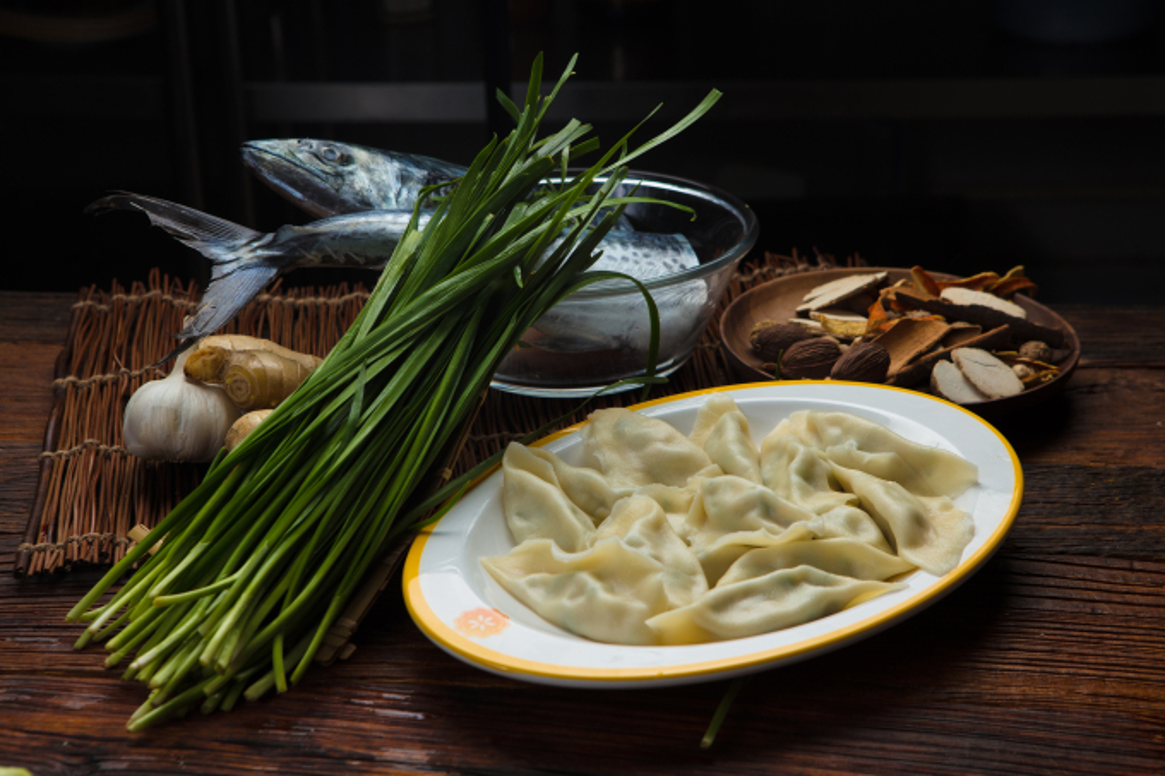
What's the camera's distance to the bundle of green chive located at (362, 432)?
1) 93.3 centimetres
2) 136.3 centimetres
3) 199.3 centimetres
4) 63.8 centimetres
4)
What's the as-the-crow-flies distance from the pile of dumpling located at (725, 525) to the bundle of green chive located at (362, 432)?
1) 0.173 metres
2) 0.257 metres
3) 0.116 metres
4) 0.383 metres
1)
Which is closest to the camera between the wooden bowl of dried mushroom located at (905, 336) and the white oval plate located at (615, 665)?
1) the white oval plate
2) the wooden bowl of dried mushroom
1)
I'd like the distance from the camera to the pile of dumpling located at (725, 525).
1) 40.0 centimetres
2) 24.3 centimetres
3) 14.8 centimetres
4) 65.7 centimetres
4)
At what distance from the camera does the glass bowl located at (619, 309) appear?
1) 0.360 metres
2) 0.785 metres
2)
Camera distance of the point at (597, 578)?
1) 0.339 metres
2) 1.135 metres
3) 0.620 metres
3)
